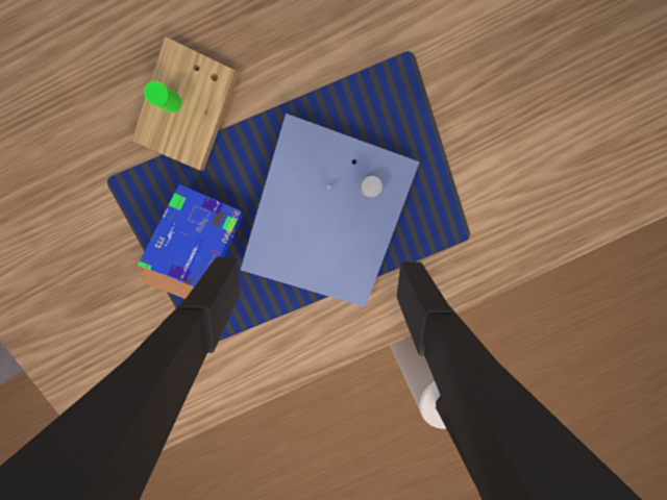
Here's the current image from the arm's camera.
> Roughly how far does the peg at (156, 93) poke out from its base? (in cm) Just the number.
3.8
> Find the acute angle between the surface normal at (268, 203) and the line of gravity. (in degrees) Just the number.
0
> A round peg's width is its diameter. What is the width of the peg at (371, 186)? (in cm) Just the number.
2.4
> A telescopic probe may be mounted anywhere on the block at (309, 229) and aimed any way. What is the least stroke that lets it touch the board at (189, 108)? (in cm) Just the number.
7.3
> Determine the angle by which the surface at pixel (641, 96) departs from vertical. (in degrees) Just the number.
90
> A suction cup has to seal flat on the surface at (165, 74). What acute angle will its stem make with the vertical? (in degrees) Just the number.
0
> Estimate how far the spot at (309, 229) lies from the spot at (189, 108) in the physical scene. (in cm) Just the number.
20.0
